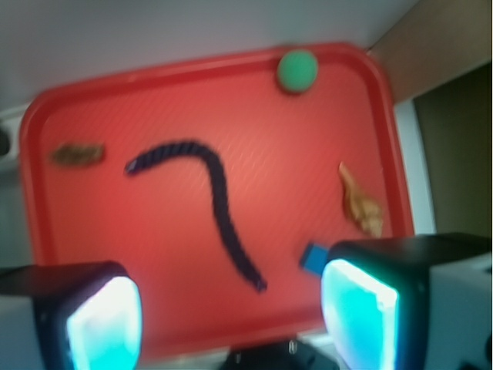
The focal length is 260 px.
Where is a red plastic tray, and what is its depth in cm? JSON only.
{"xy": [101, 101], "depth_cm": 26.7}
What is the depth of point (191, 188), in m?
0.267
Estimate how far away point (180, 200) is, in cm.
26.6
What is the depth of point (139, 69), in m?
0.259
